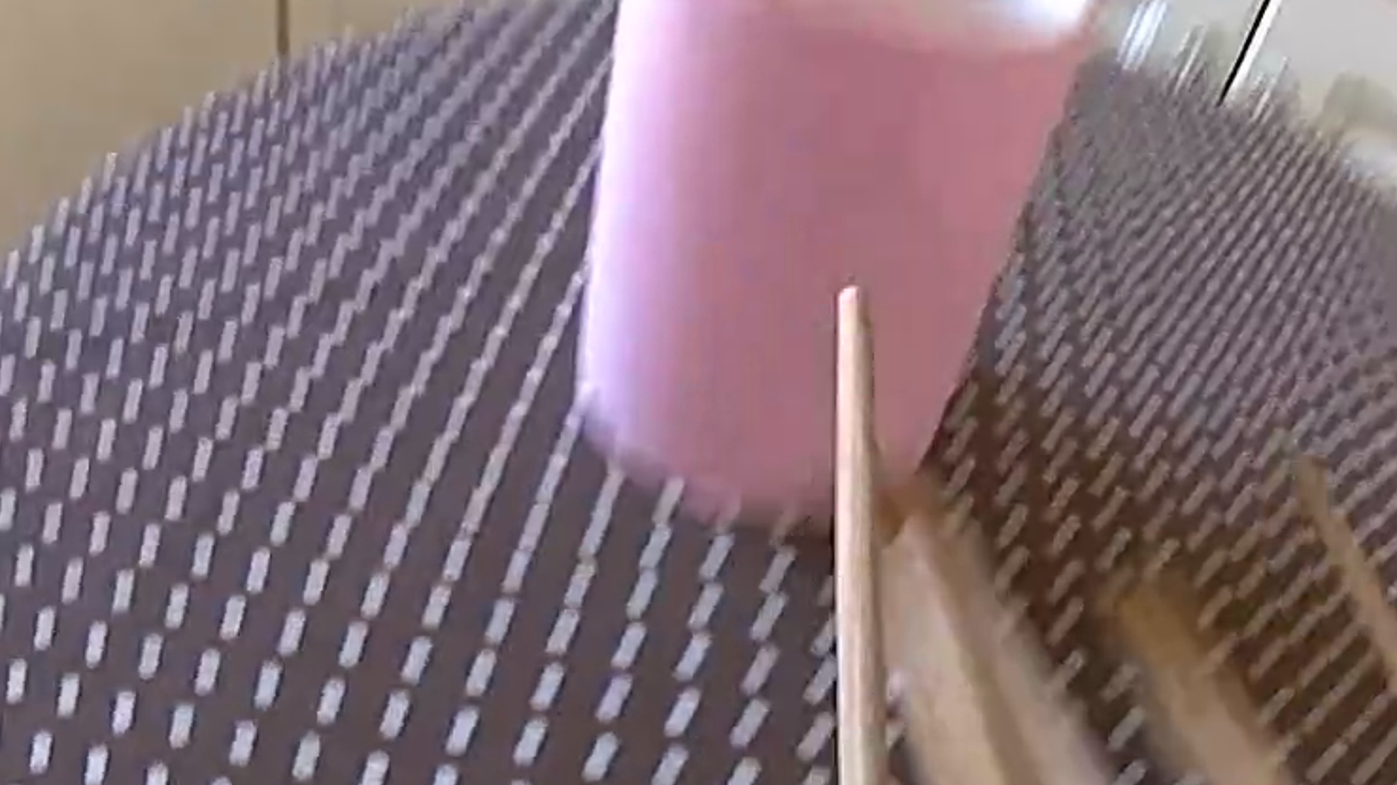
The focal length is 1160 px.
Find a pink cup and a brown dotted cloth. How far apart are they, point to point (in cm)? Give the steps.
Pink cup: pixel (827, 121), depth ≈ 16.4 cm
Brown dotted cloth: pixel (240, 751), depth ≈ 17.8 cm
Gap across the image ≈ 14.1 cm
Depth gap = 17.8 - 16.4 = 1.4 cm
Distance = sqrt(gap across the image^2 + depth gap^2) = sqrt(14.1^2 + 1.4^2) = 14.2 cm
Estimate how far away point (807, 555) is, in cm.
23.2
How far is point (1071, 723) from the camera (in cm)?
22.2
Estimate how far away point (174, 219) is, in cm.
25.3
